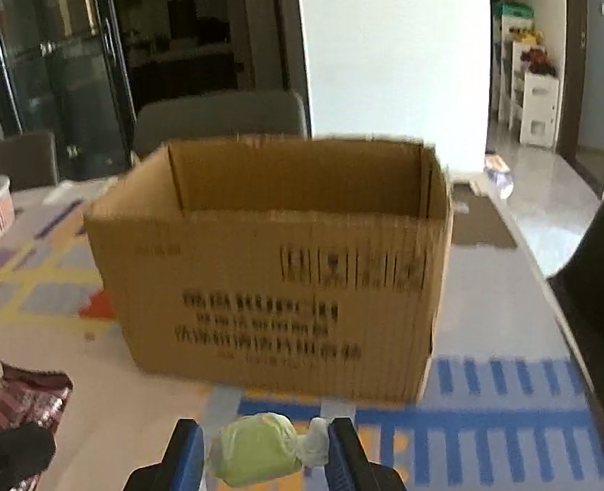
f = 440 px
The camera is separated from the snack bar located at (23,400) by 12.6 centimeters.
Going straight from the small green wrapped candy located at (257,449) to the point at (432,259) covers 15.4 centimeters.
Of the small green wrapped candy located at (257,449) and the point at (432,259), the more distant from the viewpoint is the point at (432,259).
